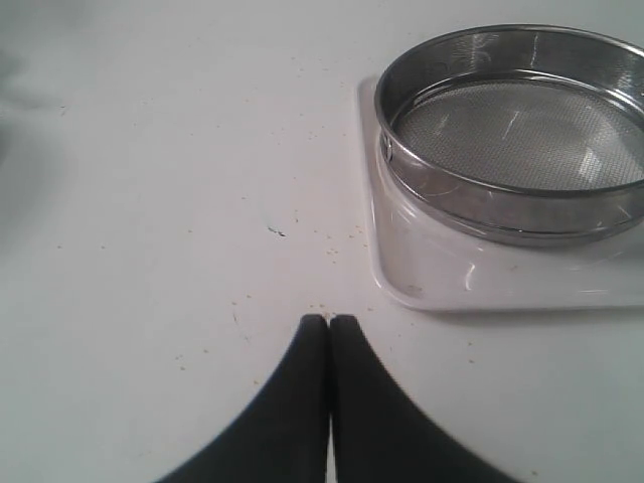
(1) Left/right offset of the white tray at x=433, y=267 with respect to the end effector? In inches, please.
Solution: 2.6 right
(2) Tool tip moves 10 inches along its heading. Still short of the white tray afterwards? Answer yes or no.
Solution: No.
(3) What is the two-direction offset between the gripper axis and the sieve? In inches, please.
Solution: 5.9 right / 0.2 up
